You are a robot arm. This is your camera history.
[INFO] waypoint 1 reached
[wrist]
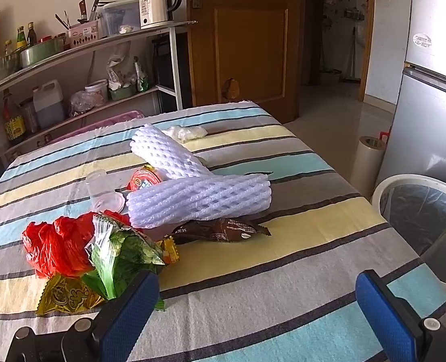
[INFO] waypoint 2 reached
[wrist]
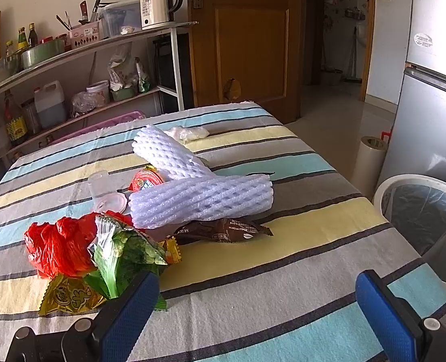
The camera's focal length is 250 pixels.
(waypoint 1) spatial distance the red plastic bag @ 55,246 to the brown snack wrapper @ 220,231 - 13.9 cm
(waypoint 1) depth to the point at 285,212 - 23.0 cm
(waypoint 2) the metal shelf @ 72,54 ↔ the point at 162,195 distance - 93.7 cm
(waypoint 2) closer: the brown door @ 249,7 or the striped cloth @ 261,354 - the striped cloth
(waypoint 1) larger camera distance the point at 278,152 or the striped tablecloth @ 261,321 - the point at 278,152
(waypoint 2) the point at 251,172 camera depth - 29.1 cm
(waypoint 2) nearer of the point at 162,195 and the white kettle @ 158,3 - the point at 162,195
